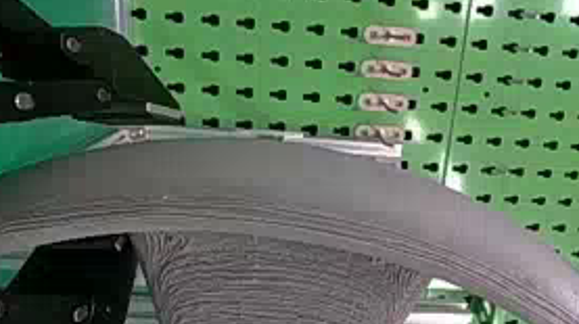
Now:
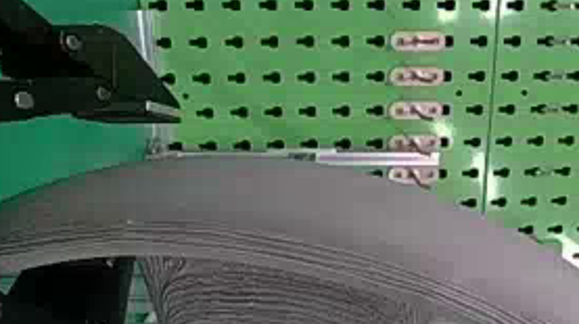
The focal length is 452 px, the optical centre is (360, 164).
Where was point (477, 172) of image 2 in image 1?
[437, 166]
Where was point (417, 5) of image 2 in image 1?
[392, 1]
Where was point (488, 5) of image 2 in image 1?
[459, 7]
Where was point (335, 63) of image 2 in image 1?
[309, 50]
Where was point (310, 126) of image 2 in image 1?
[279, 109]
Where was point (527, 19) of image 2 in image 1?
[495, 25]
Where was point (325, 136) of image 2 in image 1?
[293, 121]
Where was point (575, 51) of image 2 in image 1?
[537, 59]
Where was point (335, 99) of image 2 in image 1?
[306, 85]
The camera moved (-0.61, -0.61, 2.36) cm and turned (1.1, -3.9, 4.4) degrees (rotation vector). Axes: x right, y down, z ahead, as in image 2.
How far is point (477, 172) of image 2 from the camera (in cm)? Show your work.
Same point in image 1: (437, 166)
Lens distortion: small
Corrected for the turn = (437, 166) rotated by (-1.1, 3.9, -4.4) degrees = (469, 168)
Shift in x = 469 - 477 = -8 px, too small to triangulate
Depth by eye ~ 70.9 cm
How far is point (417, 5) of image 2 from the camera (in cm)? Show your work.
Same point in image 1: (392, 1)
Lens distortion: small
Corrected for the turn = (392, 1) rotated by (-1.1, 3.9, -4.4) degrees = (410, 7)
Shift in x = 410 - 417 = -7 px, too small to triangulate
Depth by eye ~ 64.8 cm
